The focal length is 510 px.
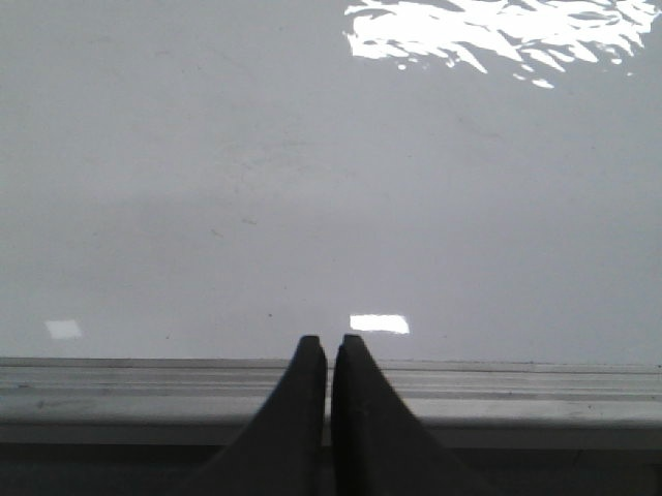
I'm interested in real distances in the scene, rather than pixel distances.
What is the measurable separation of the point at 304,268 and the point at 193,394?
0.186ft

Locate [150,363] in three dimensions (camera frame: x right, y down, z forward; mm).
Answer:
(-62, 46, 175)

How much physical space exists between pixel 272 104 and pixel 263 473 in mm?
146

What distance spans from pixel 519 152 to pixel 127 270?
0.146 metres

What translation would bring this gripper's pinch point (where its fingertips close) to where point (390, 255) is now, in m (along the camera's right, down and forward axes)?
(0.021, -0.023, 0.064)

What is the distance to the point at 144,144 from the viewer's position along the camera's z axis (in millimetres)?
185

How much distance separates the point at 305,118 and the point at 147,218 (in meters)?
0.067

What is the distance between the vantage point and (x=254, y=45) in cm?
19.2

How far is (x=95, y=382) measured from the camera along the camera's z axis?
174 mm

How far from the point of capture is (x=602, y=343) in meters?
0.176

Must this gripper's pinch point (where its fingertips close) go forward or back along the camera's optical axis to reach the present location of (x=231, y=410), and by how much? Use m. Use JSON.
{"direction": "forward", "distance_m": 0.057}

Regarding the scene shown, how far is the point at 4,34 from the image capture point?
0.197 m

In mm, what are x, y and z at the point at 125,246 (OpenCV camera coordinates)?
(-72, 7, 179)

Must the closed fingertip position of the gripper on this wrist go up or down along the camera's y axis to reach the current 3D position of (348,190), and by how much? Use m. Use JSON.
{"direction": "up", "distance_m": 0.046}

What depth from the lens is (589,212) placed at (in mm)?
183

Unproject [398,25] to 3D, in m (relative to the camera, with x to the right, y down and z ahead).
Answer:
(0.026, -0.077, 0.196)

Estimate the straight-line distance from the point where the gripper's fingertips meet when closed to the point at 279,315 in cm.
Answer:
6.3

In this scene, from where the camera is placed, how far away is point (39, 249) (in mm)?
178

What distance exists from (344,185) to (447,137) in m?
0.042

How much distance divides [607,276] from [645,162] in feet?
0.145

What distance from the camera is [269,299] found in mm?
177

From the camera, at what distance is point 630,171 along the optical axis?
185 millimetres
